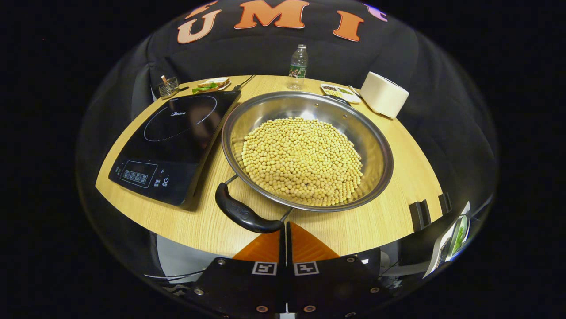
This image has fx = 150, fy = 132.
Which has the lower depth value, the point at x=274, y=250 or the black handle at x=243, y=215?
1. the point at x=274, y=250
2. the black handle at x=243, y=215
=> 1
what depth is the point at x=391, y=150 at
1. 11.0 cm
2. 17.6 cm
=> 2
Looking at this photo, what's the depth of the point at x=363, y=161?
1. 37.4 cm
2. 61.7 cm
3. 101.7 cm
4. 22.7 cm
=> 4
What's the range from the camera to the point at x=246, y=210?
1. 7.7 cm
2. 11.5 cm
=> 2
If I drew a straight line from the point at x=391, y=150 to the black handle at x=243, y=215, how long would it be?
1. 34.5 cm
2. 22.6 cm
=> 2
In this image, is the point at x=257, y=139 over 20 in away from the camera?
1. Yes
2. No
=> 2
